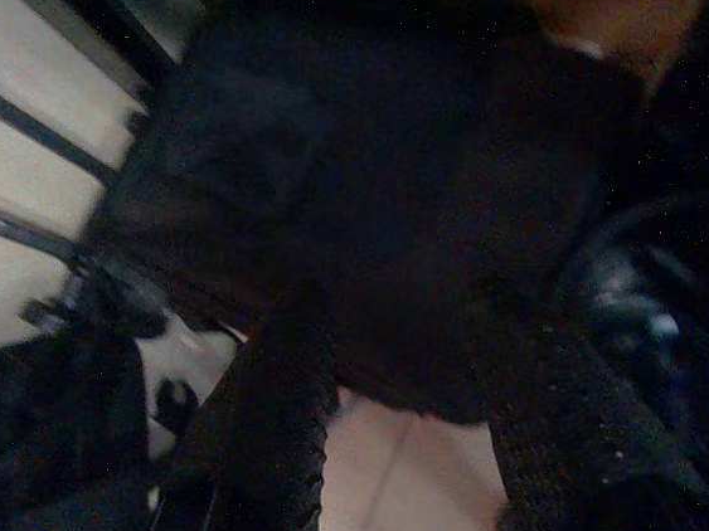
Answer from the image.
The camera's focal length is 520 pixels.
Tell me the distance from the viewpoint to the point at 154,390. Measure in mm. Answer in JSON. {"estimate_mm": 708}
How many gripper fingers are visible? Two fingers
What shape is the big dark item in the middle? It is roughly rectangular with rounded corners.
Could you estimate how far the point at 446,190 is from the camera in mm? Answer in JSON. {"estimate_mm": 479}
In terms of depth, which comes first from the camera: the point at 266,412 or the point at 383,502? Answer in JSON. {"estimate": "point at 266,412"}
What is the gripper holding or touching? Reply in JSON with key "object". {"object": "dark soft-sided bag or case"}
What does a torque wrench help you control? It helps you control how tightly a bolt or nut is turned.
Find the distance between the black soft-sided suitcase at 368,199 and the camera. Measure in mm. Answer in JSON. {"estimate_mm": 498}
